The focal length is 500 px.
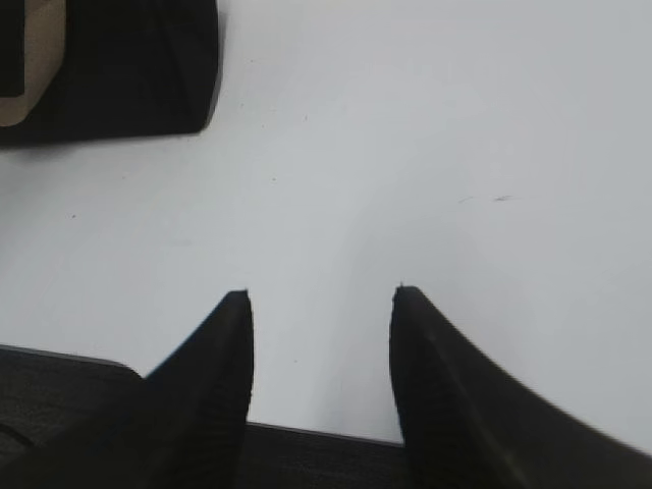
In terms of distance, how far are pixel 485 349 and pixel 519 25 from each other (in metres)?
0.299

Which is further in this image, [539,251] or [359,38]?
[359,38]

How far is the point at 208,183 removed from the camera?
0.393 metres

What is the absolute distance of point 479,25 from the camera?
45.6 centimetres

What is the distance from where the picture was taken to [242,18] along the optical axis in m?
0.476

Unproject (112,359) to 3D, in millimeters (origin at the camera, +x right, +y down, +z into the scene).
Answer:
(-142, 88, 332)

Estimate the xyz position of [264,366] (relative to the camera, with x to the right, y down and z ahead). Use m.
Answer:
(-0.042, 0.091, 0.325)

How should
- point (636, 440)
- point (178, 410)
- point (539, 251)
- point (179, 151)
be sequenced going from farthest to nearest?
point (179, 151) → point (539, 251) → point (636, 440) → point (178, 410)

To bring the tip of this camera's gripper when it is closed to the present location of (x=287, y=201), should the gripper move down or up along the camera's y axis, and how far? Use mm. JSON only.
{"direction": "up", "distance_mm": 44}

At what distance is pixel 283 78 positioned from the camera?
439 millimetres

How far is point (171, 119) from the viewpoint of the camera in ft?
1.314

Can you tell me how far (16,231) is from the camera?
1.250 ft

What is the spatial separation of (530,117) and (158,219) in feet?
0.998

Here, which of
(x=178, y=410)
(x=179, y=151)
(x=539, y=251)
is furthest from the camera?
(x=179, y=151)

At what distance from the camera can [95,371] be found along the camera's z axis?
33.6 cm

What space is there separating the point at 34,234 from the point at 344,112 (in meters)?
0.259

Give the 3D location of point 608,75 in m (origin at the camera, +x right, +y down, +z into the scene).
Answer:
(0.234, -0.126, 0.422)

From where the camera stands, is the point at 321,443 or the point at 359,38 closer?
the point at 321,443

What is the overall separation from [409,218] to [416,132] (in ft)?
0.260

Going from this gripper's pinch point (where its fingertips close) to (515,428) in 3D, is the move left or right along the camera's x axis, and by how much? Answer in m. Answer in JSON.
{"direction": "right", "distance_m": 0.026}

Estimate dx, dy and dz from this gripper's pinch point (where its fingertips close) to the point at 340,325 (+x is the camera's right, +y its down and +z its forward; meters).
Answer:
(0.010, 0.041, 0.214)

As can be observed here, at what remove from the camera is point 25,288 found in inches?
14.12

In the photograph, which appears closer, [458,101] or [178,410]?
[178,410]

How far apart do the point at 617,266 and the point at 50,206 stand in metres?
0.417

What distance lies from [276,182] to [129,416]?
326mm

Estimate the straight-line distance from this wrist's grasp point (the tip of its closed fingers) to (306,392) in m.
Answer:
0.211

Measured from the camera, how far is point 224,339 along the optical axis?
92mm
